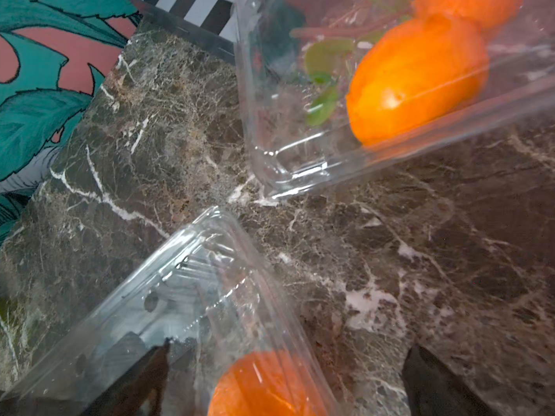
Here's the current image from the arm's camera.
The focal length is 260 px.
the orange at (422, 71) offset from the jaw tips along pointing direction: 5.0 cm
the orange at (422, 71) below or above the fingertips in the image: Above
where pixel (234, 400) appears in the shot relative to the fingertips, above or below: Below
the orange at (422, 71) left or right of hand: Right
